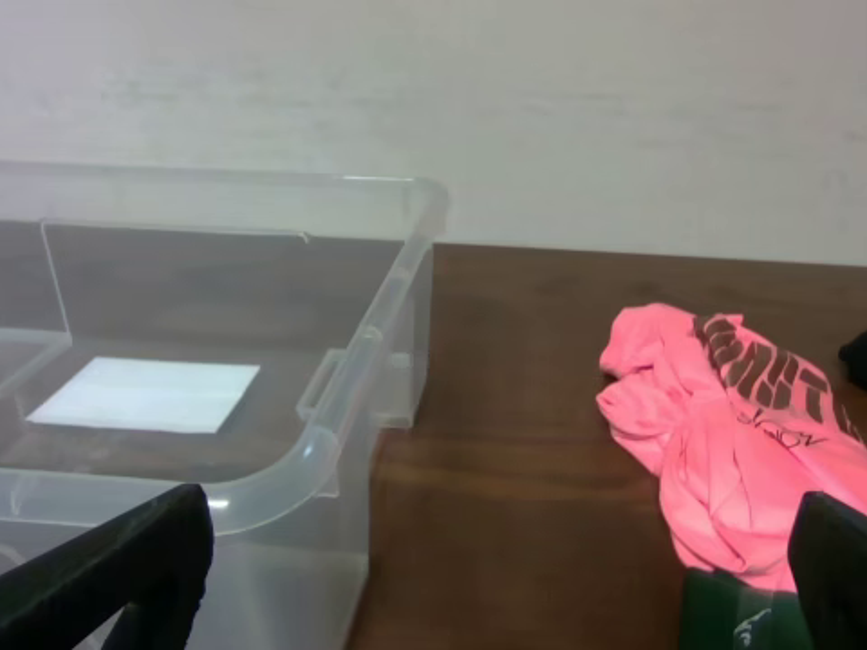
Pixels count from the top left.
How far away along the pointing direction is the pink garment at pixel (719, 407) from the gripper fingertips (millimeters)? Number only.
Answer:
208
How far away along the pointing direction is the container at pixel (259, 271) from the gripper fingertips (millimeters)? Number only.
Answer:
307
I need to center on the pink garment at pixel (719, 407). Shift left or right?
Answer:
right
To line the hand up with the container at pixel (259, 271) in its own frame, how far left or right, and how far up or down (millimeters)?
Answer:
168 left, then 64 down
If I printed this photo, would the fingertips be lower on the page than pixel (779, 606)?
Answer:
no
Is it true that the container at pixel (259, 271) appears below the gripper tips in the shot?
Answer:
no
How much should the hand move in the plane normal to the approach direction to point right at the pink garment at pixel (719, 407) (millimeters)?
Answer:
122 right, then 108 down
